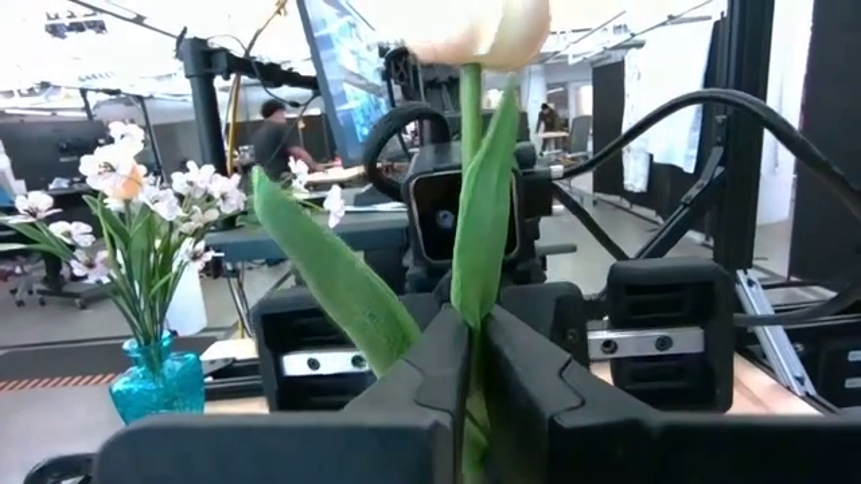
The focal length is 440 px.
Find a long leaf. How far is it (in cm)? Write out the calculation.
Position in the image: (357, 300)
Opposite edges: (306, 281), (348, 247)
Apparent size = sqrt((348 - 306)**2 + (281 - 247)**2) = 54 px
Physical size ~ 1.3 cm
Distance from the camera = focal length * physical size / apparent size = 440 * 1.3 / 54 = 10.6 cm
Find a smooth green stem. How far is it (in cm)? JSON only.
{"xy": [471, 71], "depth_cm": 9.9}
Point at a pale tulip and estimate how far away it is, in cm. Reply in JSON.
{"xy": [489, 32], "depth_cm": 9.2}
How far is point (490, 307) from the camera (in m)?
0.10
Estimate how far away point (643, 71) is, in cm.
364.8
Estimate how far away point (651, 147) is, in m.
3.70
